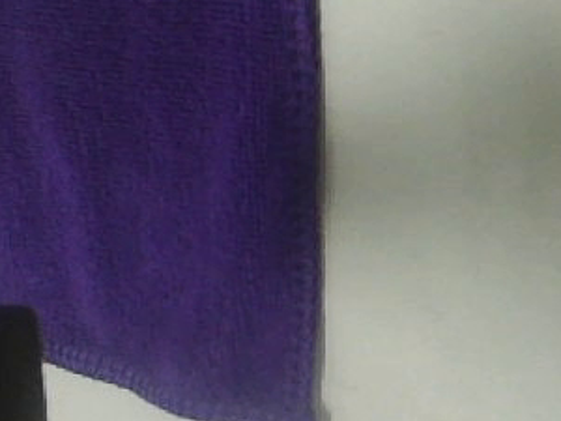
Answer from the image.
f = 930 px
Is the surface at [165, 165] more in the foreground than the surface at [543, 180]?
Answer:
No
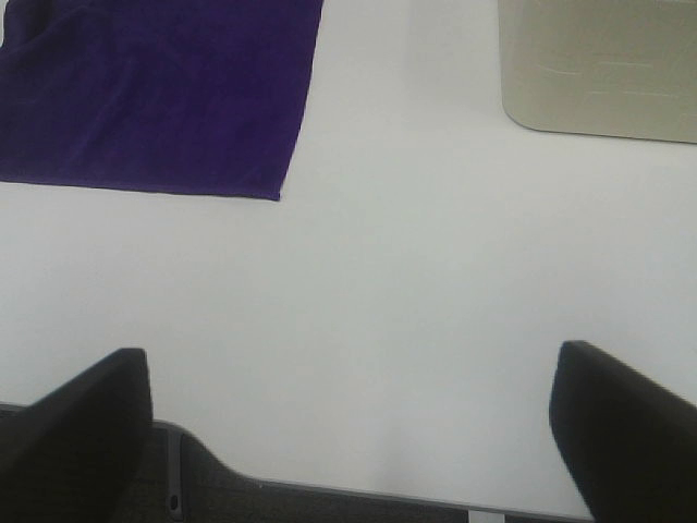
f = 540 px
Is the surface at [297, 82] more in the foreground than the surface at [104, 421]?
Answer:
No
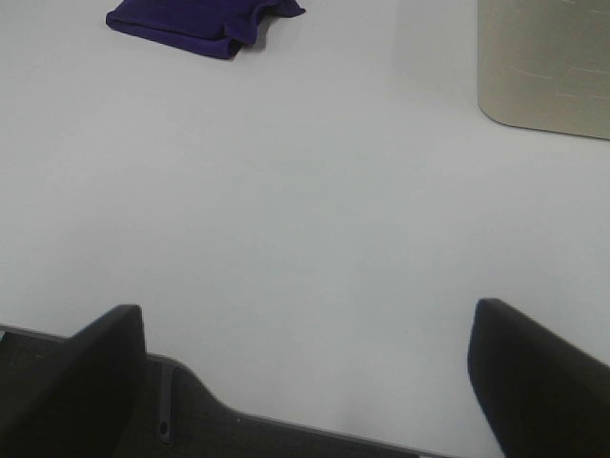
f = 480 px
Is the surface at [156, 184] more in the foreground than the surface at [274, 325]?
Answer:
No
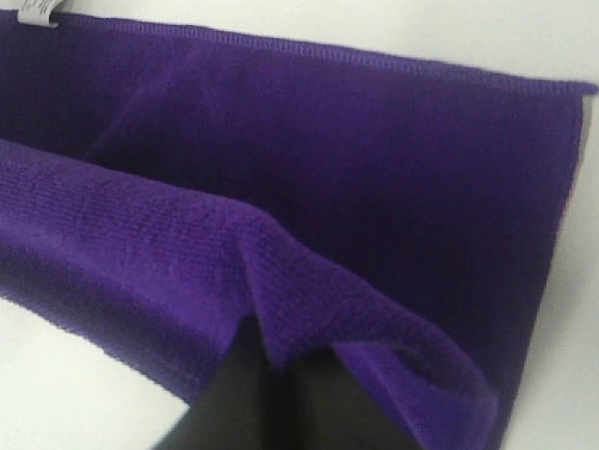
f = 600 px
Is the surface at [531, 173] more in the foreground than the surface at [273, 128]?
Answer:
Yes
